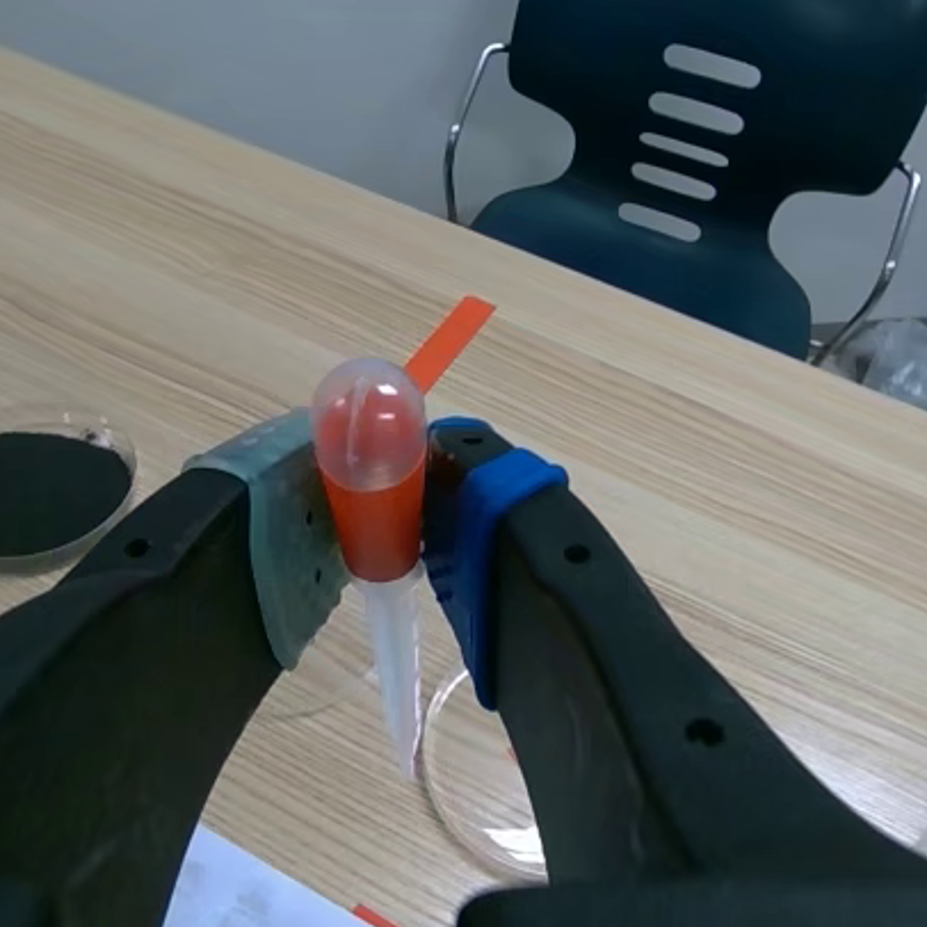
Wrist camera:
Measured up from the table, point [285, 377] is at zero inches.
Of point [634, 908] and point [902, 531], point [902, 531] is lower.
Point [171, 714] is ten inches above the table.
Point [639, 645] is ten inches above the table.
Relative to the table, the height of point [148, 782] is ten inches.
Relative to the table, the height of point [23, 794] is ten inches.
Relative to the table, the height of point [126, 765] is ten inches.
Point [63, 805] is ten inches above the table.
